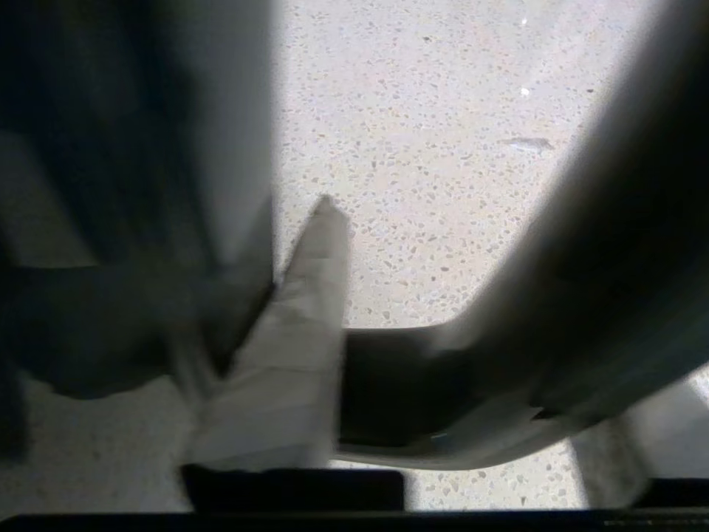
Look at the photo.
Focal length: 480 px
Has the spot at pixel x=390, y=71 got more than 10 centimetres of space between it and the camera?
Yep
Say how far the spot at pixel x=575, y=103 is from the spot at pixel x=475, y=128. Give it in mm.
80 millimetres
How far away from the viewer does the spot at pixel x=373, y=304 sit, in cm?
19.3 centimetres
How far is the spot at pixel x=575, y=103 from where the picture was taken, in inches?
10.8 inches
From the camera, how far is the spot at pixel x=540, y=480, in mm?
170 millimetres
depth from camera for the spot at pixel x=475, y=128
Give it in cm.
24.6 centimetres
